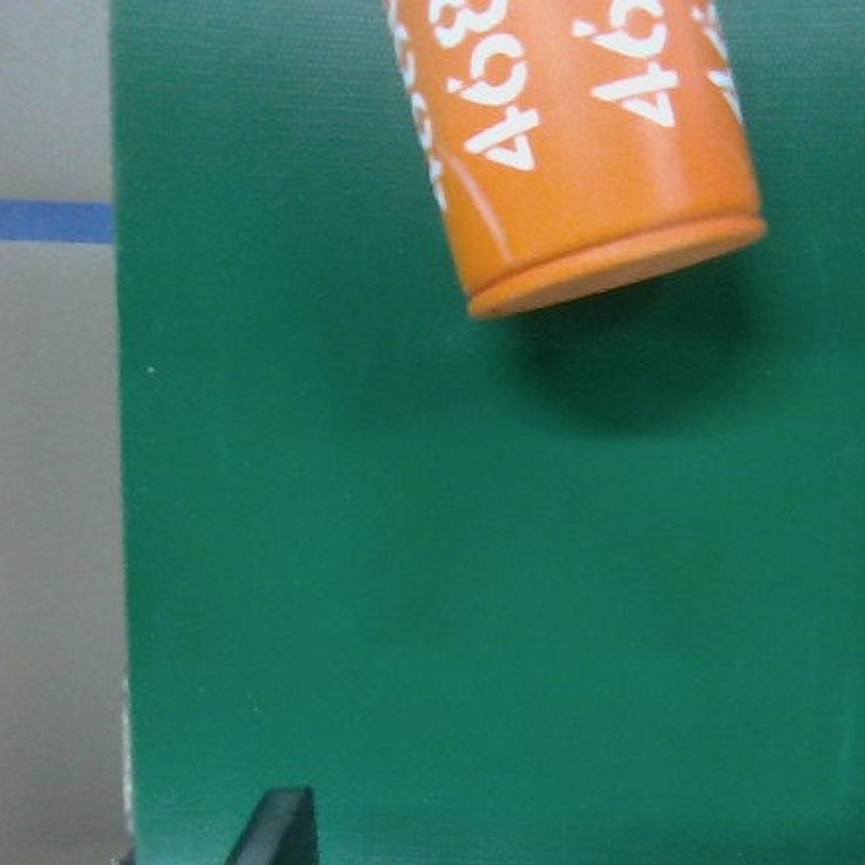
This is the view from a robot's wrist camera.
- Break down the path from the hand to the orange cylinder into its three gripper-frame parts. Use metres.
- Relative to the gripper's fingertips, the orange cylinder is positioned 0.004 metres to the left, 0.109 metres up and 0.025 metres back.
